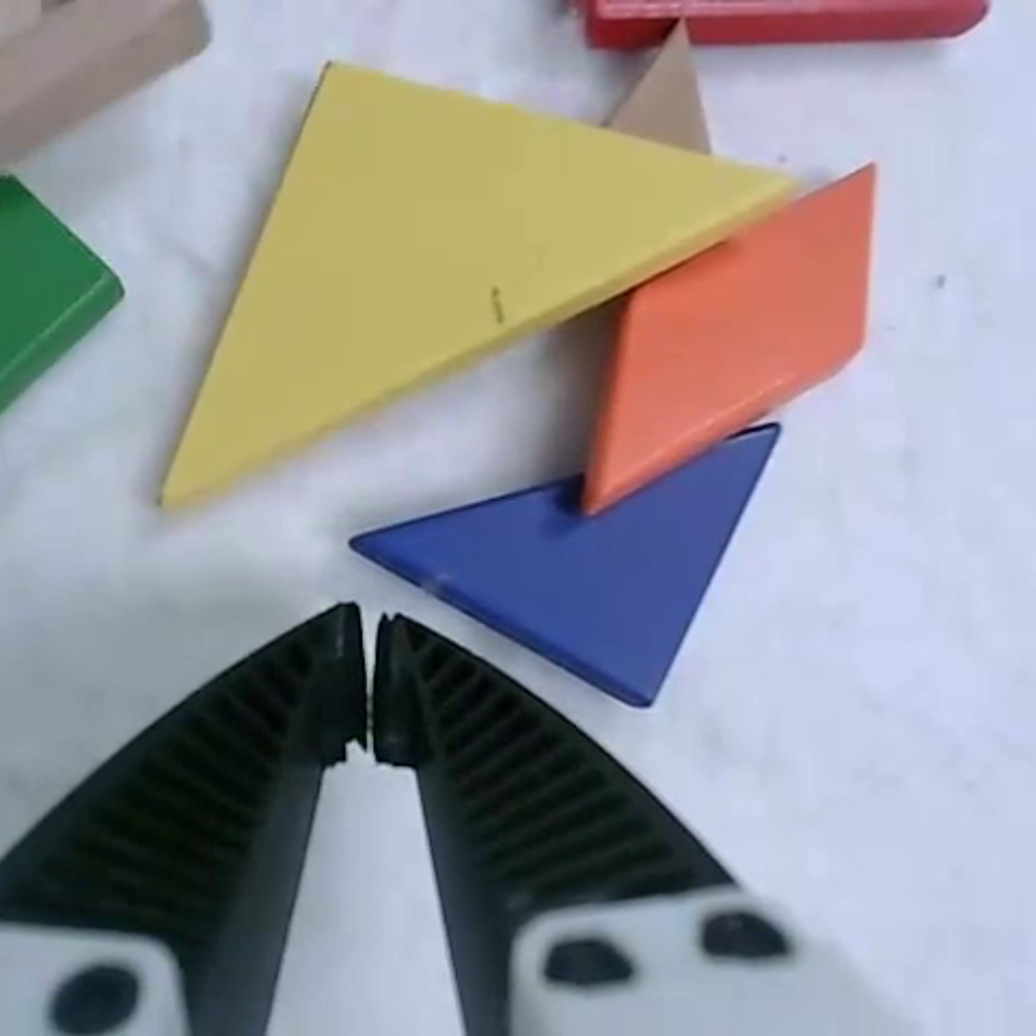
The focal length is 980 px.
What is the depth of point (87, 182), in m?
0.14
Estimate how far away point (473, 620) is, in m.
0.14
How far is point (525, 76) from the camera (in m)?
0.16
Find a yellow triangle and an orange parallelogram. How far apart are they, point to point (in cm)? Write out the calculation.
Yellow triangle: pixel (421, 257), depth ≈ 13.8 cm
Orange parallelogram: pixel (734, 335), depth ≈ 14.2 cm
Gap in the image plane ≈ 4.6 cm
Depth gap = 14.2 − 13.8 = 0.4 cm
Total distance = √(gap in the image plane² + depth gap²) = √(4.6² + 0.4²) = 4.6 cm
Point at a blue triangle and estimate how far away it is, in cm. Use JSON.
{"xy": [585, 564], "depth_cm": 14.0}
